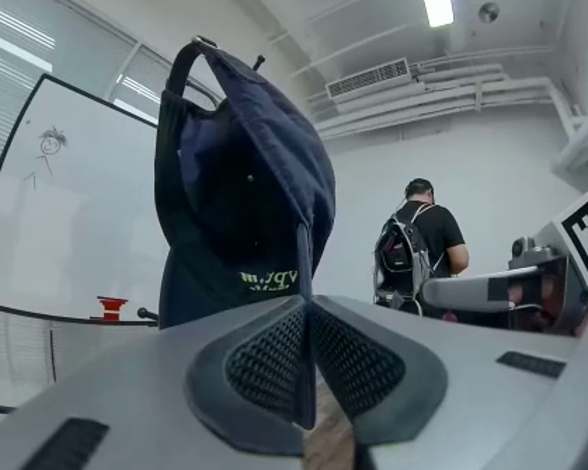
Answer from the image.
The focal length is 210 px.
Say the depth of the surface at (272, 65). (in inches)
73.1 in.
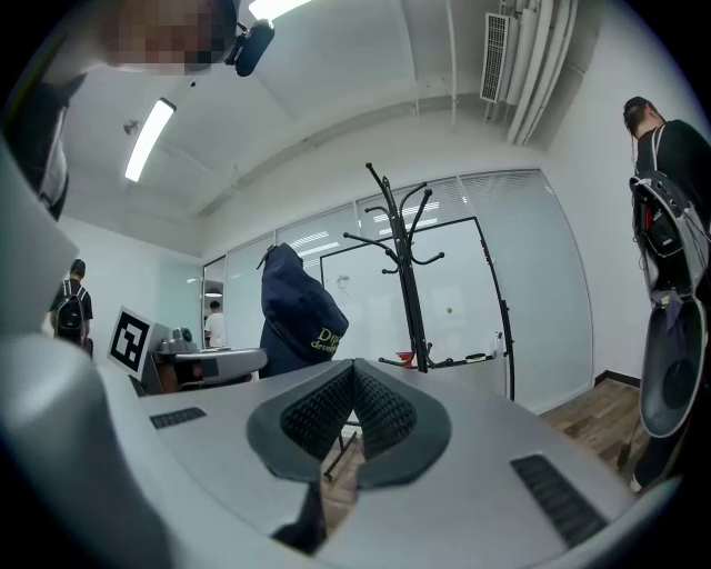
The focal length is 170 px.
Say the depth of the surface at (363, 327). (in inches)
43.9 in.
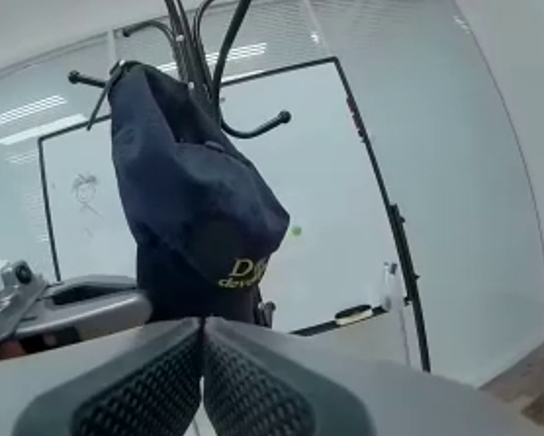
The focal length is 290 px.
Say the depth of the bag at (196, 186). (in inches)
6.8 in.
